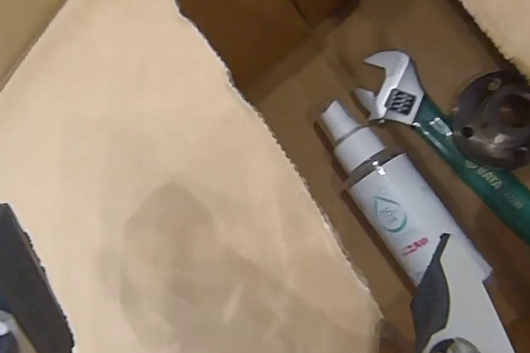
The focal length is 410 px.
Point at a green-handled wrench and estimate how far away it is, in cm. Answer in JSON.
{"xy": [403, 100], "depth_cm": 25.2}
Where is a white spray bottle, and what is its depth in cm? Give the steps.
Position in the image: (383, 183)
Endpoints: (368, 221), (423, 180)
Apparent span = sqrt((423 - 368)**2 + (221 - 180)**2) = 69 px
Actual span ~ 3.8 cm
Depth = focal length * actual span / apparent span = 410 * 3.8 / 69 = 22.6 cm
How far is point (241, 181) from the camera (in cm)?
13.2
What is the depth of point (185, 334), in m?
0.146
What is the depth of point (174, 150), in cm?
14.3
